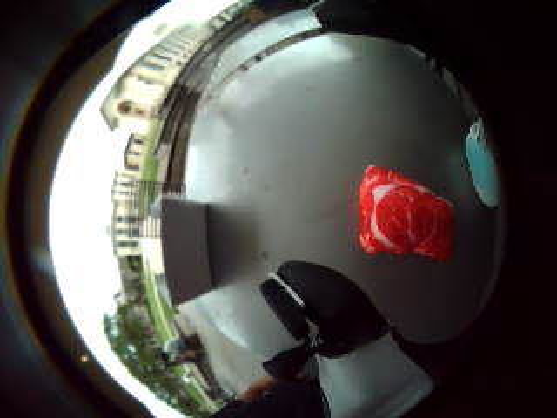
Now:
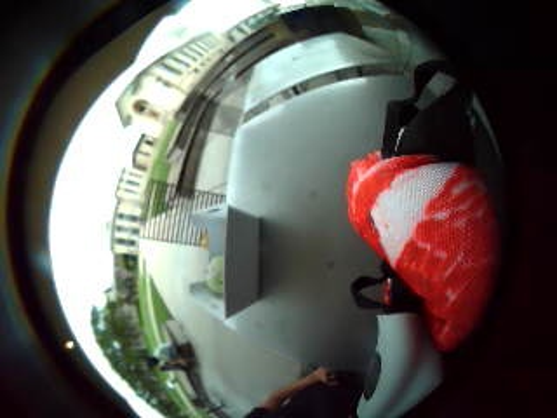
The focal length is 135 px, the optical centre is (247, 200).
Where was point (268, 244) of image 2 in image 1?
[218, 232]
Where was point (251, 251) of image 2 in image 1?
[201, 240]
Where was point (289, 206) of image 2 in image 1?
[233, 190]
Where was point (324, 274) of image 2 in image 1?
[266, 268]
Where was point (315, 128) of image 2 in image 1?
[263, 98]
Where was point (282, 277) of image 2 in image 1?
[230, 268]
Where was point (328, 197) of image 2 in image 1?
[268, 175]
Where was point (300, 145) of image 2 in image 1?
[246, 121]
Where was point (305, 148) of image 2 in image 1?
[250, 123]
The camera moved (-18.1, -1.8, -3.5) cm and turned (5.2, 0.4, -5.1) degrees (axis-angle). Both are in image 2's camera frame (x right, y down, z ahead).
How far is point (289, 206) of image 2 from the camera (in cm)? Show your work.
Same point in image 1: (233, 190)
Lens distortion: small
Corrected for the turn = (233, 190) rotated by (-5.2, -0.4, 5.1) degrees = (232, 201)
Shift in x = 232 - 289 = -57 px
Pixels from centre = 232 - 247 = -15 px
Depth = (focal length × move right - pixels from centre × move ahead) / shift = (135 × (-18.1) - (-15) × (-3.5)) / (-57) = (-2443.5 - 52.5) / (-57) = -2496 / (-57) = 43.8 cm
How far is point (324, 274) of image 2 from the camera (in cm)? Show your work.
Same point in image 1: (266, 268)
Lens distortion: too large to triangulate
Depth ≈ 30.3 cm
